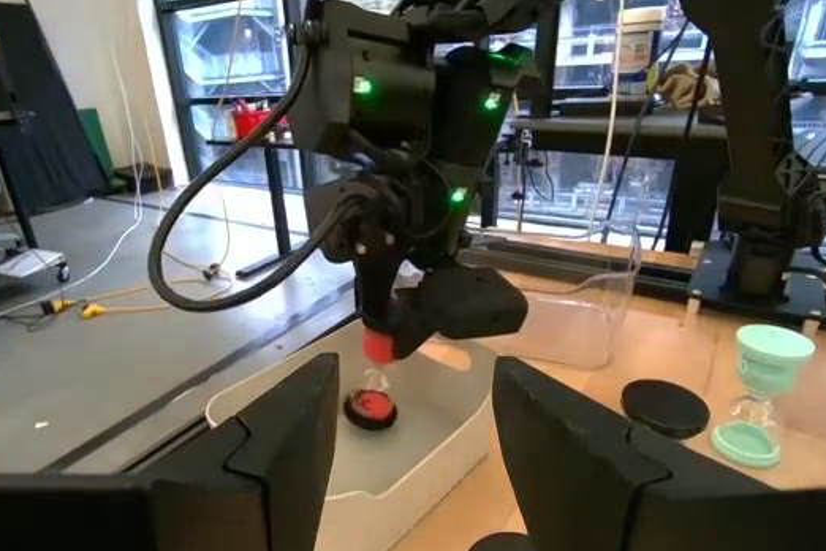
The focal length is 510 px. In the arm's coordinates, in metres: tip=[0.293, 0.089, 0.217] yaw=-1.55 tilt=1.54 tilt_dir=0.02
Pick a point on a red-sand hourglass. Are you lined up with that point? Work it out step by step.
Red-sand hourglass: pixel (374, 383)
Spot straight below the gripper: below the picture
Error right in the picture ≈ -0.008 m
Error up in the picture ≈ 0.299 m
Picture right, in the arm's axes = (cos(yaw), sin(yaw)) = (cos(-1.55), sin(-1.55)) = (0.021, -1.000)
Picture up, in the arm's axes = (-sin(yaw), cos(yaw)) = (1.000, 0.021)
Move = error right × picture right + error up × picture up = -0.008 × (0.021, -1.000) + 0.299 × (1.000, 0.021) = (0.299, 0.014) m
Target = tip + move = (0.293, 0.089) + (0.299, 0.014) = (0.592, 0.103) m
Length of the move = √(0.299² + 0.014²) = 0.299 m
Lined up (within 0.02 m)? 0.299 ≥ 0.02, so no
